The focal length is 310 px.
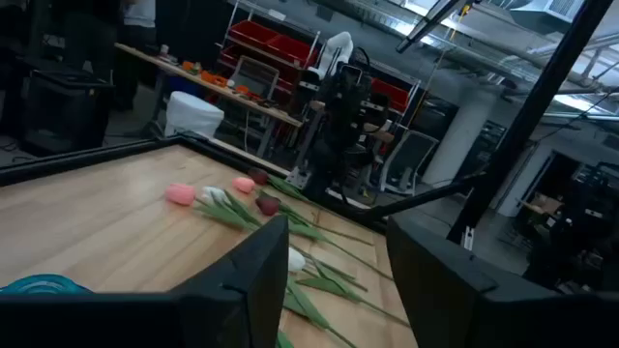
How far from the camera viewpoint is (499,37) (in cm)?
397.8

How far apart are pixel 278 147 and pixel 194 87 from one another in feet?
3.595

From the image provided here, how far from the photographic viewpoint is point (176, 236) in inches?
16.94

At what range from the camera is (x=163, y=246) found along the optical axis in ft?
1.314

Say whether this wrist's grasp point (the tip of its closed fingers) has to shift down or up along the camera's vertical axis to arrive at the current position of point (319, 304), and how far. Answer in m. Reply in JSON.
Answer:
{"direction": "down", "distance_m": 0.153}

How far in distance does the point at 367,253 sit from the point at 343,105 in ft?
0.977

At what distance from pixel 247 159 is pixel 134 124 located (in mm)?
2864

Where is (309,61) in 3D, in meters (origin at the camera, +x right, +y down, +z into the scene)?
(-0.017, -1.324, 3.587)

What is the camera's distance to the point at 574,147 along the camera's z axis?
4349 millimetres

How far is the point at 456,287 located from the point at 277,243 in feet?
0.144

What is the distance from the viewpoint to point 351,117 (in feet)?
2.072

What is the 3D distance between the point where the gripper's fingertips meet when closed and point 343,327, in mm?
338

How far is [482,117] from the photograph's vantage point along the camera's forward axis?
472.5 centimetres

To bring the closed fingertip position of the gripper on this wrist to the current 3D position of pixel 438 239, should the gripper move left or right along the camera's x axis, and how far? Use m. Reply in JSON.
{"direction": "right", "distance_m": 0.025}

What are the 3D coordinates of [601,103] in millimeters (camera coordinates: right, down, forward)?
(3883, -978, 4159)

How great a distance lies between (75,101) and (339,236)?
210.7 centimetres

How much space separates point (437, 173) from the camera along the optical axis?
4.885 meters

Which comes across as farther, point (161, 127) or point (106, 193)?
point (161, 127)

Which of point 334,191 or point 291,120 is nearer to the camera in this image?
point 334,191

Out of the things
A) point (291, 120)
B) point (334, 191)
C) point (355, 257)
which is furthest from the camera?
point (291, 120)

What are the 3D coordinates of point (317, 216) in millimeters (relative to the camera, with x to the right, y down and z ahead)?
(14, 89, 716)

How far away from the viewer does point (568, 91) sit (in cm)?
424.5

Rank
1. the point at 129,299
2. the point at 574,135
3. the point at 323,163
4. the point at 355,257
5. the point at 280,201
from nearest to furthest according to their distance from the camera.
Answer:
the point at 129,299 → the point at 355,257 → the point at 280,201 → the point at 323,163 → the point at 574,135

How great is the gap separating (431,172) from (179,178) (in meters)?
4.812

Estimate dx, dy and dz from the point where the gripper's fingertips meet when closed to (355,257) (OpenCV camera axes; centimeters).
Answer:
(7.4, 13.6, 49.1)

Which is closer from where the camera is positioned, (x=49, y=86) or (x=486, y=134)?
(x=49, y=86)

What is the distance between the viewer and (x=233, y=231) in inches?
19.88
